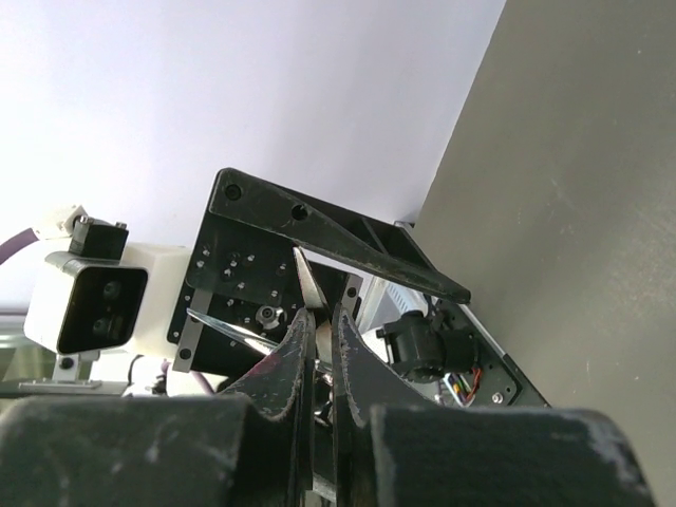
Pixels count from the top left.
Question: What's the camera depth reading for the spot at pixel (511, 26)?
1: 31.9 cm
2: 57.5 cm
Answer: 2: 57.5 cm

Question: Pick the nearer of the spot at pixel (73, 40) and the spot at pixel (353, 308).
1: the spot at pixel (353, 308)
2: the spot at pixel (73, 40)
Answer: 1: the spot at pixel (353, 308)

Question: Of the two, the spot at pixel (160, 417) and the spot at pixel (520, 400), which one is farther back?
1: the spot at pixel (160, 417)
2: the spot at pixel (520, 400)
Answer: 2: the spot at pixel (520, 400)

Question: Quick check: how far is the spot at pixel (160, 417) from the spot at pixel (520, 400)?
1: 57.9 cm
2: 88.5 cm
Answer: 1: 57.9 cm

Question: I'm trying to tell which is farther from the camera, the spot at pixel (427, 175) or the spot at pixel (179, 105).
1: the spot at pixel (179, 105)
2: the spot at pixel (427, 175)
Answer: 2: the spot at pixel (427, 175)

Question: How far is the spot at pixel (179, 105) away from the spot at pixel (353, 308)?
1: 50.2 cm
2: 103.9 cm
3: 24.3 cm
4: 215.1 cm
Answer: 1: 50.2 cm

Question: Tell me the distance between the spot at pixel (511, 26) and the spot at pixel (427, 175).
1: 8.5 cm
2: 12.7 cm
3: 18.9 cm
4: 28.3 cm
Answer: 4: 28.3 cm

